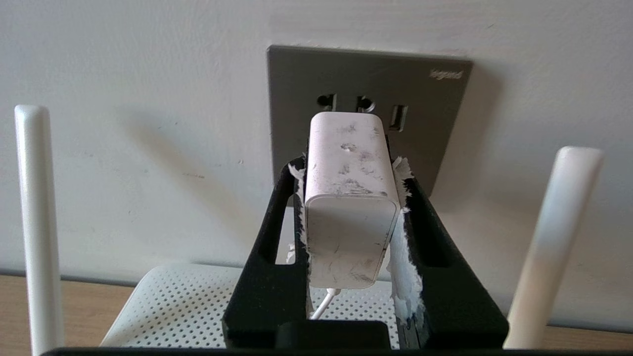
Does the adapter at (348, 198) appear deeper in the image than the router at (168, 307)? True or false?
False.
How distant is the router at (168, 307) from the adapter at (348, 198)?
0.181 meters.
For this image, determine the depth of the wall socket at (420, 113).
0.159 meters.
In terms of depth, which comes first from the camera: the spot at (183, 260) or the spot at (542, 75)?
The spot at (542, 75).
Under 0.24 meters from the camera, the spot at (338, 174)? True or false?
True.
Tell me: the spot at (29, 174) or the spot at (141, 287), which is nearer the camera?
The spot at (29, 174).
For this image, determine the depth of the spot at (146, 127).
0.183 meters.
